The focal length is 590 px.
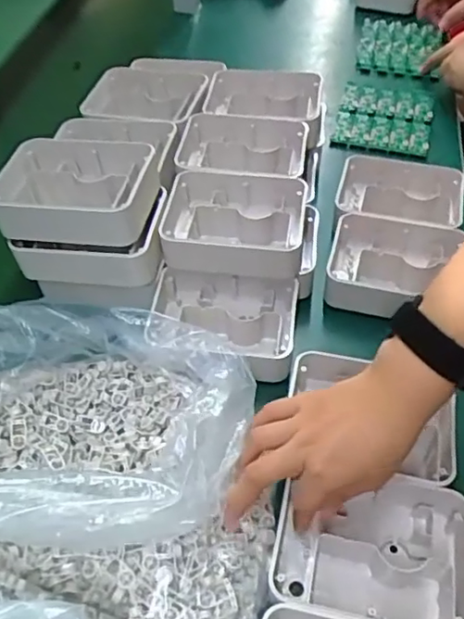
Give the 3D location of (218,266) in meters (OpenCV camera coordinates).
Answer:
(-0.012, -0.038, 0.528)

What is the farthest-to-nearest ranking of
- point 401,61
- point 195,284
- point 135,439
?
point 401,61
point 195,284
point 135,439

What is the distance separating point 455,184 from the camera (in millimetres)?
631

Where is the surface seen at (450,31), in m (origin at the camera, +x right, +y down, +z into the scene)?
(0.324, -0.411, 0.884)

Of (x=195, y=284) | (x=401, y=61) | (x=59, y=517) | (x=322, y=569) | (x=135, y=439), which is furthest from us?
(x=401, y=61)

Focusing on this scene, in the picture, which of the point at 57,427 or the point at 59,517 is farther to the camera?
the point at 57,427

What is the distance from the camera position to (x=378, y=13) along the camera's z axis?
3.054 feet

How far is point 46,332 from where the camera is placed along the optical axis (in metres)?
0.496

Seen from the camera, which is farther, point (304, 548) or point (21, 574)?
point (304, 548)

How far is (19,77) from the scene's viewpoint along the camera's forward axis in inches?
29.82

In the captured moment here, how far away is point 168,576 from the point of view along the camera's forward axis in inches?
14.68

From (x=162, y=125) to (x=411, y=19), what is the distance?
51.5 centimetres

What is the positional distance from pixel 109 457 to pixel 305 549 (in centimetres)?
16.0

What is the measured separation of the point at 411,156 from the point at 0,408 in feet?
1.740

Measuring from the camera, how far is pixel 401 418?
14.37 inches

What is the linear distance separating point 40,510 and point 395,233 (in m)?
0.409

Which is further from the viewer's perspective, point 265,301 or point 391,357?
point 265,301

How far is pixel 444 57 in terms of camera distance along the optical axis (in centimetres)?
77.7

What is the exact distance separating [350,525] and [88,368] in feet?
0.808

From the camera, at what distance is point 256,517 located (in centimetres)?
41.9

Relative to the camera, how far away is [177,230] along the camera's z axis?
580 mm

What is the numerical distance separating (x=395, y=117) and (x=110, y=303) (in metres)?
0.448

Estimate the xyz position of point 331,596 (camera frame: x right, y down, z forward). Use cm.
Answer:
(6.8, 19.7, 40.5)
